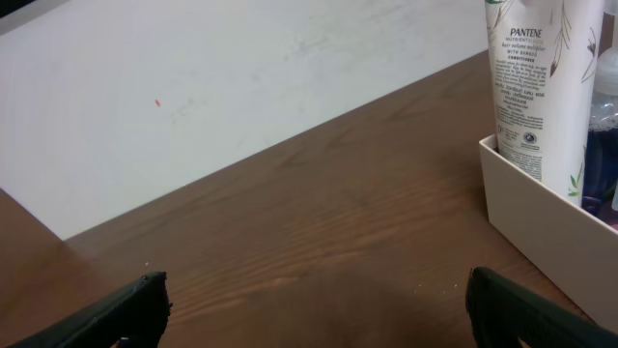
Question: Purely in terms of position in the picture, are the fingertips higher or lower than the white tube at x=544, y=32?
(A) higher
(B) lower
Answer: B

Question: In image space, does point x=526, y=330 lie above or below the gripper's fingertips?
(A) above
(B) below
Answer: B

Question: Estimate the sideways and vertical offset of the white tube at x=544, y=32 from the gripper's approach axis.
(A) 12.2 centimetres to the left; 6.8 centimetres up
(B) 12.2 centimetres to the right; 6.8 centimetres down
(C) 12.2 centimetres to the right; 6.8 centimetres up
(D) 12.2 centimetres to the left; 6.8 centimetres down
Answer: C

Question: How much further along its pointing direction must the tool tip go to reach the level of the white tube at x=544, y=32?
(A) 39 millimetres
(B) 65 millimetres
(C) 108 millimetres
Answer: C

